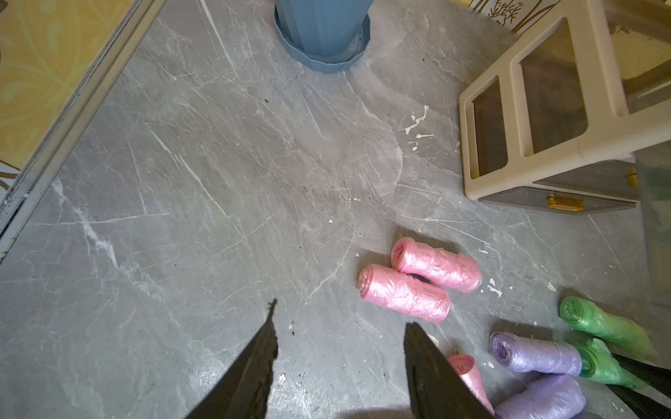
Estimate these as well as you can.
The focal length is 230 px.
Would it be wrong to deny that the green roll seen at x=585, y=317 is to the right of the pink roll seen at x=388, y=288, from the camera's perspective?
Yes.
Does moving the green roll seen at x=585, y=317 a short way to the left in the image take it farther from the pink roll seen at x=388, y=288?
No.
